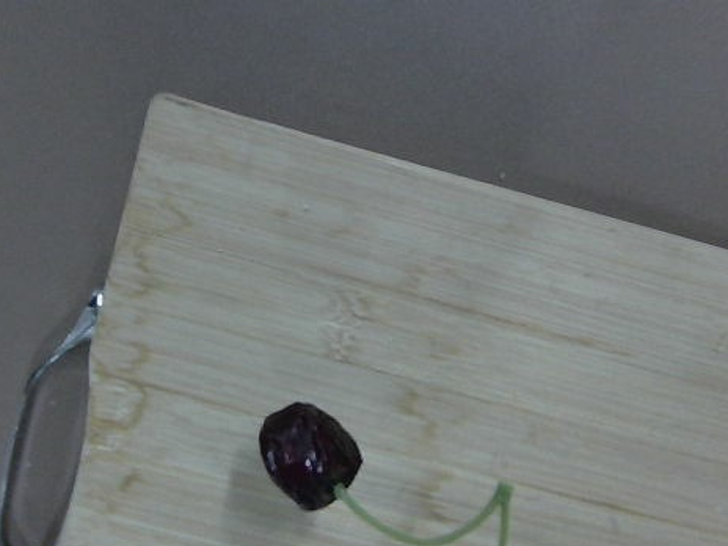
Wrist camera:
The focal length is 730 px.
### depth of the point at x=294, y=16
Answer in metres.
About 0.225 m.

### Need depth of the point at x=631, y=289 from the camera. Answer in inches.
About 8.8 in.

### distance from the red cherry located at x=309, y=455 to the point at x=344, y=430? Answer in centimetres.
About 1.5 cm.

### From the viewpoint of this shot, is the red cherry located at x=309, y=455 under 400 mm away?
Yep.

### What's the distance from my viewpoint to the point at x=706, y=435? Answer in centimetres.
About 22.9 cm.

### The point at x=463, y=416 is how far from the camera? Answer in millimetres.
About 224 mm.

